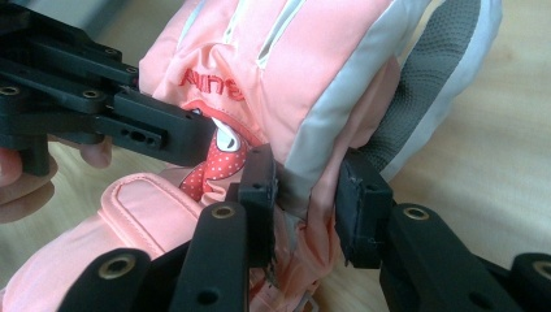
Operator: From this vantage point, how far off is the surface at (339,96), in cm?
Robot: 7.9 cm
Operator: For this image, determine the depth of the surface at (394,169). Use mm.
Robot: 103 mm
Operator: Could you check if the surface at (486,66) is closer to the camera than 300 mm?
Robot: yes
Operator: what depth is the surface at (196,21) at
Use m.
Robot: 0.104 m
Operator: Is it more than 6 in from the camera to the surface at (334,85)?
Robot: no
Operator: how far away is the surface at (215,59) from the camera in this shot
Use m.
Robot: 0.097 m
